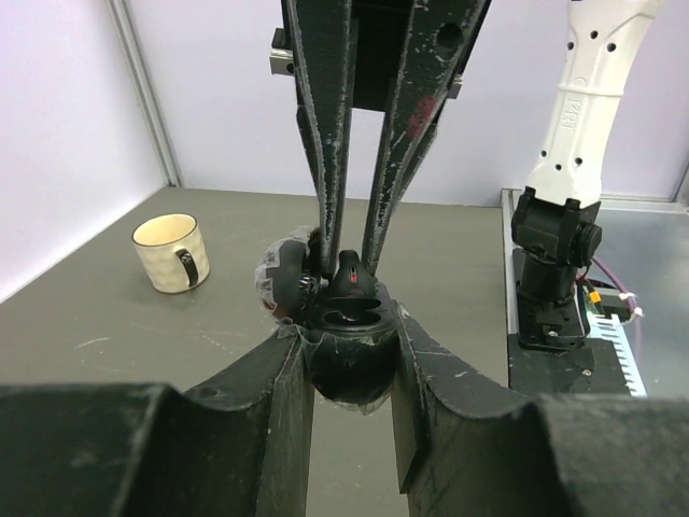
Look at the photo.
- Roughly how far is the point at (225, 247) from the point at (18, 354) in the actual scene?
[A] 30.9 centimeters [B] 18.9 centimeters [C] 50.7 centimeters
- A
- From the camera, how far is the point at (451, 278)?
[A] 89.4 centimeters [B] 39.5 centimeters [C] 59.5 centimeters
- C
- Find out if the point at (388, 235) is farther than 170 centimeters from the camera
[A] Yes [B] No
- B
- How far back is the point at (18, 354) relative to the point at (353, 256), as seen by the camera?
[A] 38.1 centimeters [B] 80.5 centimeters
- A
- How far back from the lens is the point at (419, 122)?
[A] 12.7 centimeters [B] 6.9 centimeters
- A
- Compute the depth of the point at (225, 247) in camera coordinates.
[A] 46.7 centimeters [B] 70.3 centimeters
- B
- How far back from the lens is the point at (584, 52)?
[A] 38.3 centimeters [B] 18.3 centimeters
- A
